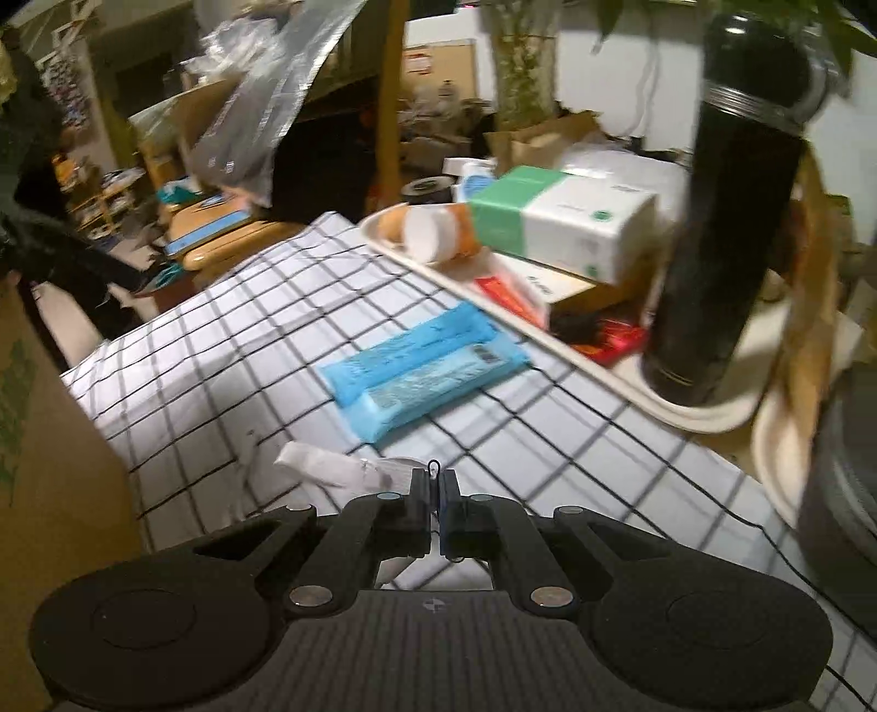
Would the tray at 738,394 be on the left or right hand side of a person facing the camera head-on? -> Left
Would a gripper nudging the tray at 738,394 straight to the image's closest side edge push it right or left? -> Right
